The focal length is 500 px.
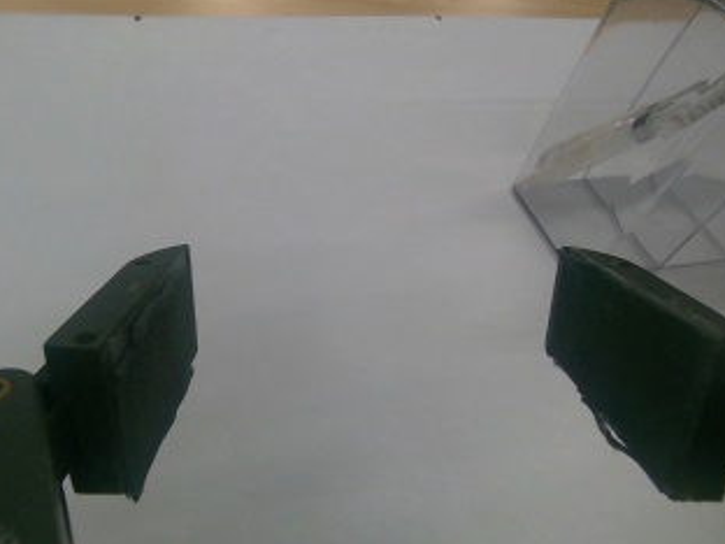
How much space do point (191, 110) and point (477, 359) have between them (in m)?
0.17

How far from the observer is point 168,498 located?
124mm

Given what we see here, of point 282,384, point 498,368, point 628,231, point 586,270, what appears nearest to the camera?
point 586,270

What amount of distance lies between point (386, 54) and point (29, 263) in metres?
0.23

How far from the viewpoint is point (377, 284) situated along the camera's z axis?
0.19 metres

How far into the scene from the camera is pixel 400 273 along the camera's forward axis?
0.19 metres

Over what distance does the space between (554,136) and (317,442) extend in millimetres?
153

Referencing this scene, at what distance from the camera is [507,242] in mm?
215

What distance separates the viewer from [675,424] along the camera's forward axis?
7.6cm

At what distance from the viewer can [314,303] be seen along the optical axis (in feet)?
0.57

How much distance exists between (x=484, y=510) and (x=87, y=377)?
115 mm

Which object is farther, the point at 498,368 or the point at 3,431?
the point at 498,368

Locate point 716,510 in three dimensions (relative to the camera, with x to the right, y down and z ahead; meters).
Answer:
(0.099, 0.067, 0.150)

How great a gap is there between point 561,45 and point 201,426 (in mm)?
361

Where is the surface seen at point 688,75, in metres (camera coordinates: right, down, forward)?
(0.097, -0.058, 0.157)

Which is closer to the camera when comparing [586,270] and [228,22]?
[586,270]

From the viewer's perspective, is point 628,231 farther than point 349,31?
No

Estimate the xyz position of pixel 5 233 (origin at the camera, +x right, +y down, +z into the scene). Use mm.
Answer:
(-127, -14, 167)

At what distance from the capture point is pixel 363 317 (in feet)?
0.57

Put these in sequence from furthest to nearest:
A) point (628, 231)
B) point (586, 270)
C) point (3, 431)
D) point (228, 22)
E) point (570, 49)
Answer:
point (570, 49), point (228, 22), point (628, 231), point (586, 270), point (3, 431)

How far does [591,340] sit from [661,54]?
4.58 inches

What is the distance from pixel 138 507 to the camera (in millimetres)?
122

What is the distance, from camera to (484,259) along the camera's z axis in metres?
0.21
